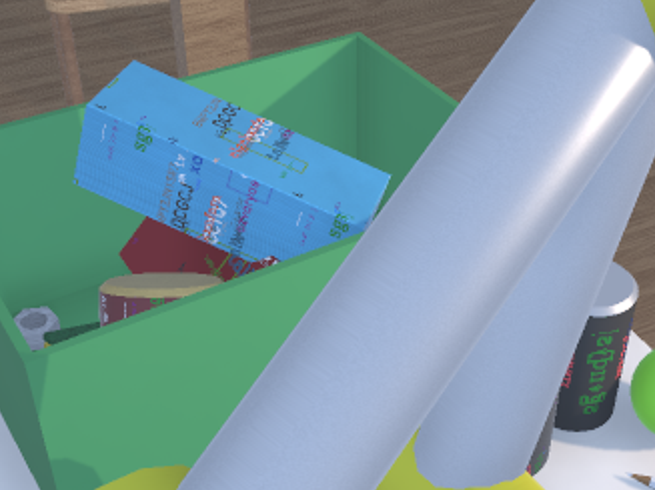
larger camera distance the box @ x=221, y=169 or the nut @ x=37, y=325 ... The nut
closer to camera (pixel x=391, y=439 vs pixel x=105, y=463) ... Pixel x=391, y=439
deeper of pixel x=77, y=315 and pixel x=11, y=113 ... Pixel x=11, y=113
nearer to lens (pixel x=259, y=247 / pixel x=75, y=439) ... Pixel x=75, y=439
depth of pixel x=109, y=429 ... 26.0 in
